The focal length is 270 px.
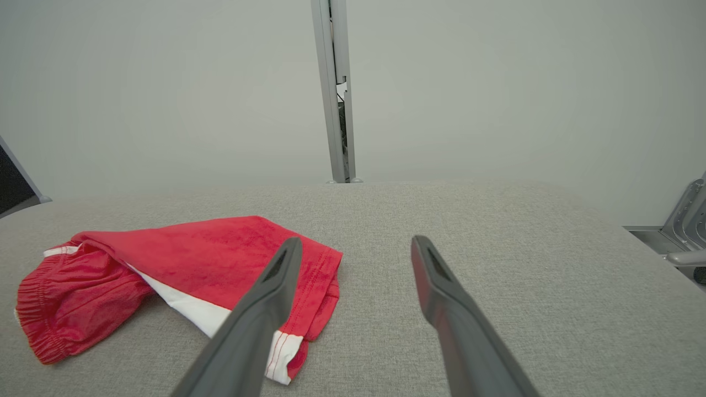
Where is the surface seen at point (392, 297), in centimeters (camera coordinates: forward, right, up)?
(24.6, 3.6, -6.9)

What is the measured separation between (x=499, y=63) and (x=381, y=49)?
0.868ft

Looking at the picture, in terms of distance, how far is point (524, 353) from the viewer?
201 mm

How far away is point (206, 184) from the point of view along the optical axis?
80.0 centimetres

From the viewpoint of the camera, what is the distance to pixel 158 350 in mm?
216

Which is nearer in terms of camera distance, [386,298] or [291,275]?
[291,275]

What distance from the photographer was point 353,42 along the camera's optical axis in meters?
0.594

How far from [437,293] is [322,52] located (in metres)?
0.667

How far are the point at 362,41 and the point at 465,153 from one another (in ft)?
1.222

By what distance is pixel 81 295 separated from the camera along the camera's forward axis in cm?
21.1

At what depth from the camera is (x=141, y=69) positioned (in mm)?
632

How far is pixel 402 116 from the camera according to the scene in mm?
677

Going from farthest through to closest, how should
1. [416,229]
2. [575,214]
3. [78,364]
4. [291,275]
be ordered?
[575,214] > [416,229] > [78,364] > [291,275]

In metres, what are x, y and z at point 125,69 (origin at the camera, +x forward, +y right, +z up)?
(0.632, -0.546, 0.366)

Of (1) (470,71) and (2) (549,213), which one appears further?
(1) (470,71)

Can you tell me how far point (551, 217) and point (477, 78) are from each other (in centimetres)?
41.7

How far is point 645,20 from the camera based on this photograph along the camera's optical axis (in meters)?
0.522

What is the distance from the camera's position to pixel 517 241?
0.308m

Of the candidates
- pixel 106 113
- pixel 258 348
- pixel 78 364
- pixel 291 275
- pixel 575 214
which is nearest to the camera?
pixel 258 348

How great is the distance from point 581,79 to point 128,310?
899mm

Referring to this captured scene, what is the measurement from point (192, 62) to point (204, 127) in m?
0.151

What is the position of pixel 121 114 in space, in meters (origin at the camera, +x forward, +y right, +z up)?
(0.694, -0.605, 0.280)

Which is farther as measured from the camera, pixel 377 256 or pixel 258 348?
pixel 377 256
